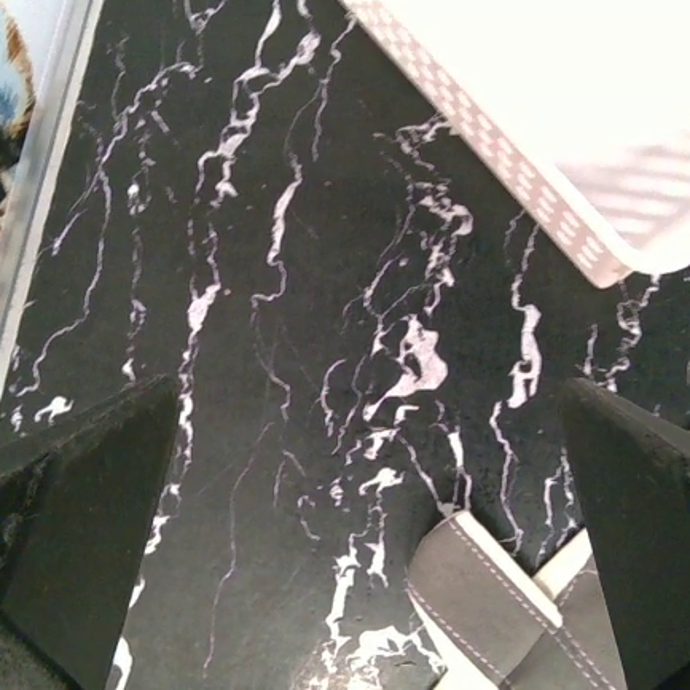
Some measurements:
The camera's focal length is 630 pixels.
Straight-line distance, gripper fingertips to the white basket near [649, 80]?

approx. 10.5 in

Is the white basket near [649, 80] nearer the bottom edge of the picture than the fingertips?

no

